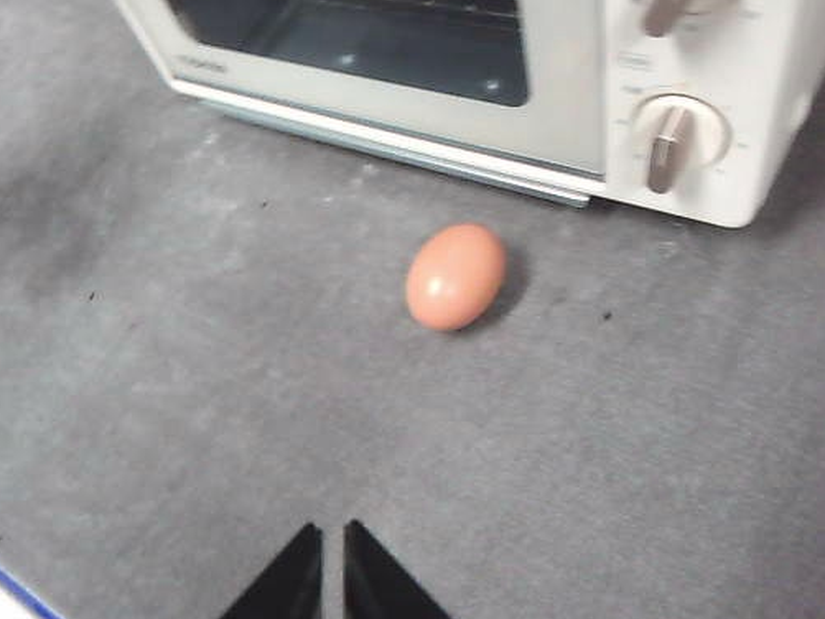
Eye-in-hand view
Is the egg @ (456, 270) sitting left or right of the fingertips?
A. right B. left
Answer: A.
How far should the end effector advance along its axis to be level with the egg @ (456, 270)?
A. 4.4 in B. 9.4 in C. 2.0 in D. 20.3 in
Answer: B.
